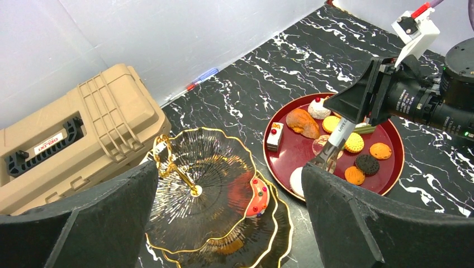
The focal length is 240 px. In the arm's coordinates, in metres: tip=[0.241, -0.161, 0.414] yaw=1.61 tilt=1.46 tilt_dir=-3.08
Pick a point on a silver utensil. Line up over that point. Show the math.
Silver utensil: pixel (335, 146)
Going straight down, the gripper lands at: (260, 240)
Gap right in the image ≈ 0.143 m
Gap up in the image ≈ 0.156 m
Image right, in the arm's axes = (cos(yaw), sin(yaw)) = (cos(1.61), sin(1.61)) = (-0.039, 0.999)
Image up, in the arm's axes = (-sin(yaw), cos(yaw)) = (-0.999, -0.039)
Move = gap right · image right + gap up · image up = 0.143 · (-0.039, 0.999) + 0.156 · (-0.999, -0.039) = (-0.161, 0.137) m
Goal = tip + move = (0.241, -0.161) + (-0.161, 0.137) = (0.080, -0.024) m
Distance to move = √((-0.161)² + 0.137²) = 0.211 m
Lined up to begin with (within 0.02 m)? 0.211 ≥ 0.02, so no
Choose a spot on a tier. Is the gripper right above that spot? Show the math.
Tier: pixel (226, 187)
Going straight down, the gripper lands at: (260, 240)
Gap right in the image ≈ -0.032 m
Gap up in the image ≈ 0.046 m
Image right, in the arm's axes = (cos(yaw), sin(yaw)) = (cos(1.61), sin(1.61)) = (-0.039, 0.999)
Image up, in the arm's axes = (-sin(yaw), cos(yaw)) = (-0.999, -0.039)
Move = gap right · image right + gap up · image up = -0.032 · (-0.039, 0.999) + 0.046 · (-0.999, -0.039) = (-0.045, -0.034) m
Goal = tip + move = (0.241, -0.161) + (-0.045, -0.034) = (0.196, -0.195) m
Distance to move = √((-0.045)² + (-0.034)²) = 0.056 m
Lined up (within 0.02 m)? 0.056 ≥ 0.02, so no
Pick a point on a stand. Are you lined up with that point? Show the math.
Stand: pixel (212, 184)
Going straight down, the gripper lands at: (260, 240)
Gap right in the image ≈ -0.052 m
Gap up in the image ≈ 0.054 m
Image right, in the arm's axes = (cos(yaw), sin(yaw)) = (cos(1.61), sin(1.61)) = (-0.039, 0.999)
Image up, in the arm's axes = (-sin(yaw), cos(yaw)) = (-0.999, -0.039)
Move = gap right · image right + gap up · image up = -0.052 · (-0.039, 0.999) + 0.054 · (-0.999, -0.039) = (-0.052, -0.054) m
Goal = tip + move = (0.241, -0.161) + (-0.052, -0.054) = (0.189, -0.215) m
Distance to move = √((-0.052)² + (-0.054)²) = 0.075 m
Lined up (within 0.02 m)? 0.075 ≥ 0.02, so no
